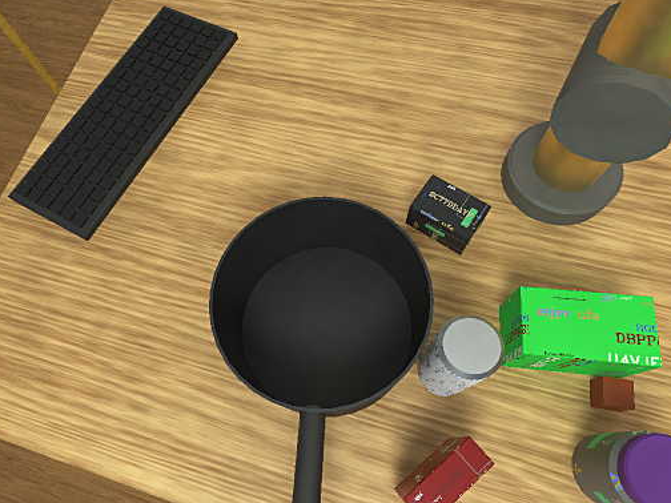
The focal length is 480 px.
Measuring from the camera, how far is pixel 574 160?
1.636 feet

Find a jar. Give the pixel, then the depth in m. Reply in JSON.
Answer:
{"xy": [642, 474], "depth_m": 0.380}

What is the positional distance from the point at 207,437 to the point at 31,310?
0.267m

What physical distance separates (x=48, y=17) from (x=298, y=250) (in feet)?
6.379

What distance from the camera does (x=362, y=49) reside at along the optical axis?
0.681m

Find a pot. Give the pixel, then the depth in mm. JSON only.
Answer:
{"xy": [320, 328], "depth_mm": 527}

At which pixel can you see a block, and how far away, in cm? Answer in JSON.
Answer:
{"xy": [611, 394], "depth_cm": 47.0}

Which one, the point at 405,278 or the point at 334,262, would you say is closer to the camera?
the point at 405,278

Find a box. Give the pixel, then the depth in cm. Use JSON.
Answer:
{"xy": [444, 478], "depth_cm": 38.2}

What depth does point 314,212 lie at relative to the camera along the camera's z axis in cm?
48.4

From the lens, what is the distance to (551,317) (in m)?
0.455

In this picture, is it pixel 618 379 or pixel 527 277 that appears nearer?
pixel 618 379

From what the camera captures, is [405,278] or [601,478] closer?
[601,478]

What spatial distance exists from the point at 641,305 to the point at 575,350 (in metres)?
0.077

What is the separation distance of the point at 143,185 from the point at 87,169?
0.073 m

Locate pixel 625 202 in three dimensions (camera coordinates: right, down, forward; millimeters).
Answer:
(333, -55, 577)

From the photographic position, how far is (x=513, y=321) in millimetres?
480

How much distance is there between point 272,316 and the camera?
533 millimetres

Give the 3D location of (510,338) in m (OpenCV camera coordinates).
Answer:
(0.173, 0.087, 0.484)

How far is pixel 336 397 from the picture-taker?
0.498 m

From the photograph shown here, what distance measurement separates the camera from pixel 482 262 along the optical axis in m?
0.554
